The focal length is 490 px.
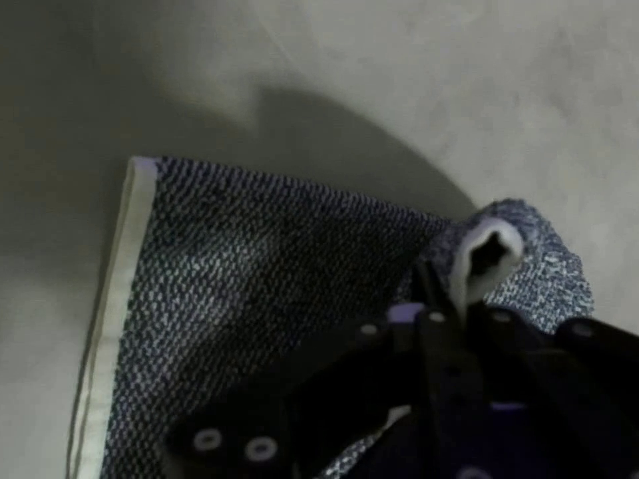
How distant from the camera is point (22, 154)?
6.87 inches

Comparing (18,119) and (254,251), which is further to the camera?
(254,251)

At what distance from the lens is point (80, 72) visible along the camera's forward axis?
18.0 cm

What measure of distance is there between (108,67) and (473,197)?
0.192 m

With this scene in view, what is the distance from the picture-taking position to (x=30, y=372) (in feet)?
0.594

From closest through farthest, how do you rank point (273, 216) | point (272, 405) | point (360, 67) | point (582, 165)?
point (272, 405)
point (273, 216)
point (360, 67)
point (582, 165)

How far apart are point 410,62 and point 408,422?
201mm

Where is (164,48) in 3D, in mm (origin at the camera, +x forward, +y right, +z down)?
(192, -59, -73)

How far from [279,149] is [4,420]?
143 mm

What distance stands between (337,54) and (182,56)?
0.070 m

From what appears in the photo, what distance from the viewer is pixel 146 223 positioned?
0.188 m

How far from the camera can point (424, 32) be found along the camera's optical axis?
249 millimetres

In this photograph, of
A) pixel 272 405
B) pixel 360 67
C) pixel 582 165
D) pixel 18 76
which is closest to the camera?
pixel 272 405

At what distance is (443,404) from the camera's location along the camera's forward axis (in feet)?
0.281

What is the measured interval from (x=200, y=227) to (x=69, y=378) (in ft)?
0.237

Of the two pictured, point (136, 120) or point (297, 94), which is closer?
point (136, 120)

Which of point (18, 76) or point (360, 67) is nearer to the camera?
point (18, 76)

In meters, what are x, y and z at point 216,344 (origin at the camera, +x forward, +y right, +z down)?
(0.198, -0.041, 0.042)

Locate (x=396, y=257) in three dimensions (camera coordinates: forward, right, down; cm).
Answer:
(23.1, 3.7, 0.9)

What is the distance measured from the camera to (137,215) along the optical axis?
0.186m

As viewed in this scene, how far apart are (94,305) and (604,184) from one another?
0.327 meters

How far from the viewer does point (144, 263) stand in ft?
0.623

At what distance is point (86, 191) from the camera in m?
0.184
